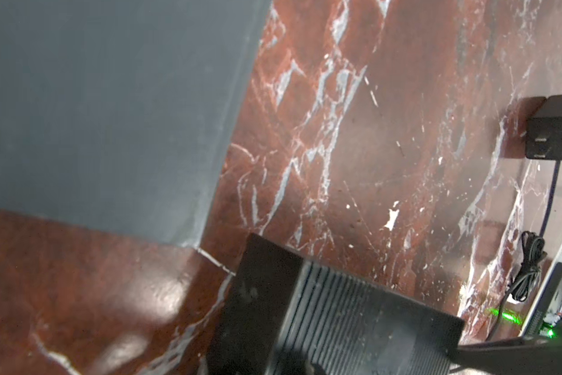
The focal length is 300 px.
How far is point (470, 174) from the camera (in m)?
0.204
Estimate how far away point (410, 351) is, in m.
0.135
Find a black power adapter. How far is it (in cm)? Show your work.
Pixel: (559, 121)
Opposite edges: (554, 160), (558, 95)
Span in pixels = √((558 − 554)² + (160 − 95)²) = 65 px
Actual span ≈ 5.1 cm
Distance from the camera = focal length × actual span / span in pixels = 300 × 5.1 / 65 = 23.5 cm
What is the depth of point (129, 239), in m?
0.084
